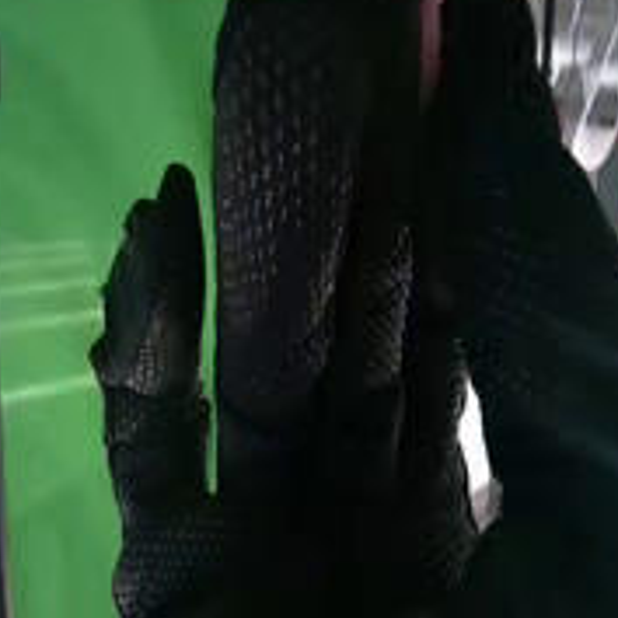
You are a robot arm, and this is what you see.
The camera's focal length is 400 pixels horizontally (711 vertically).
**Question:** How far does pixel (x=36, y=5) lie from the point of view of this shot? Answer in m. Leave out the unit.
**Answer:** 0.92

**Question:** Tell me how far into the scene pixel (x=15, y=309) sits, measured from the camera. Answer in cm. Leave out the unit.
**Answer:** 98

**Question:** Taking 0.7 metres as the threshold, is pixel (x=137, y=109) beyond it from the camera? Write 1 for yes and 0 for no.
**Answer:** 1

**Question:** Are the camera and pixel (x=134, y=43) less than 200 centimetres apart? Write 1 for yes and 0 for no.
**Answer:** 1

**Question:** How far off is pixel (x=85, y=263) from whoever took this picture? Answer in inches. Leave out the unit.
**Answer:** 41

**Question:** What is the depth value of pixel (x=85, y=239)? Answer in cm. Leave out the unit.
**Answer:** 104

